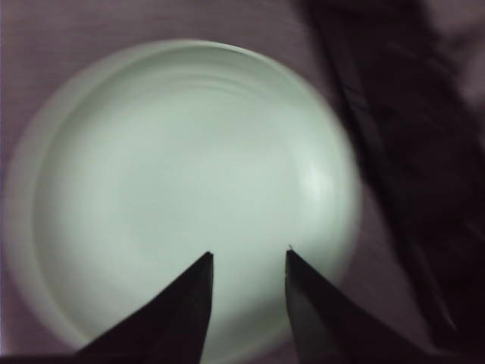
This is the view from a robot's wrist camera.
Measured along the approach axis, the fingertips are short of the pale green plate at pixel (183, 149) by 12.9 centimetres.
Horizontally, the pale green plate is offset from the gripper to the left.
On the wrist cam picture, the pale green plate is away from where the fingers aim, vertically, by 0.5 centimetres up.
